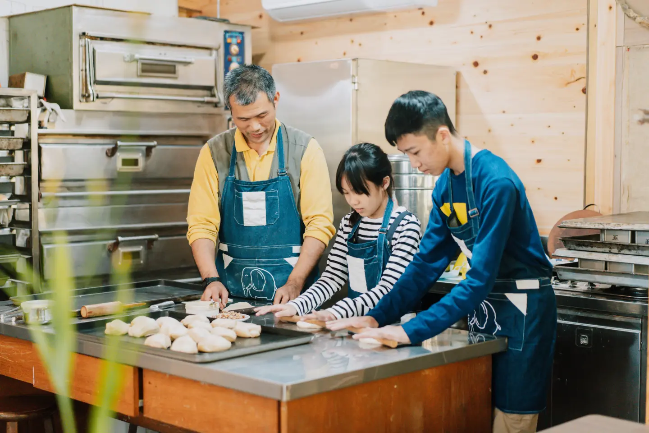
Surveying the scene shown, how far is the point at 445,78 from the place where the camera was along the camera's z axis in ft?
12.0

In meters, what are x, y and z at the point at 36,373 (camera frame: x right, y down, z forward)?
(-0.80, 0.43, 1.89)

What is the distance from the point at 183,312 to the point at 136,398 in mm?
497

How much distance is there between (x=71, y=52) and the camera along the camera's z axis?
352cm

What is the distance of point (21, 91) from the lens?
3.32 meters

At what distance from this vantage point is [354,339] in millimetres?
1753

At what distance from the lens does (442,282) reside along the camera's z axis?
2.74 metres

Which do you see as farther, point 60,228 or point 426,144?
point 60,228

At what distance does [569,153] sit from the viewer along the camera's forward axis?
131 inches

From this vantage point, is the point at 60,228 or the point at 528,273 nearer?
the point at 528,273

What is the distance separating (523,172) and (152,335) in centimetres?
237

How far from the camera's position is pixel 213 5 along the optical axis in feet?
16.0

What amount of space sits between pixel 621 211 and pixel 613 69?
640 millimetres

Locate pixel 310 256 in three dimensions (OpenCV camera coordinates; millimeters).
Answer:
(-51, 149, 2553)

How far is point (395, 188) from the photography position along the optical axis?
334 cm

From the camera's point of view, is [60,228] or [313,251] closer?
[313,251]

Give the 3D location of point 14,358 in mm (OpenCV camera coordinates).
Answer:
(-894, 409, 1974)

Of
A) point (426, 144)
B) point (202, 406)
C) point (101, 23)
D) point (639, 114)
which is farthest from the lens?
point (101, 23)

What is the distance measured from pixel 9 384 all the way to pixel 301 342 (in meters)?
1.23

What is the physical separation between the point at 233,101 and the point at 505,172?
44.8 inches

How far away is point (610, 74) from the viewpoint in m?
3.08

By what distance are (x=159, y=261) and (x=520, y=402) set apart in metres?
2.53

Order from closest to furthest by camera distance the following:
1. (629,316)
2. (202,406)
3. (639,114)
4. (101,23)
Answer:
(202,406) → (629,316) → (639,114) → (101,23)
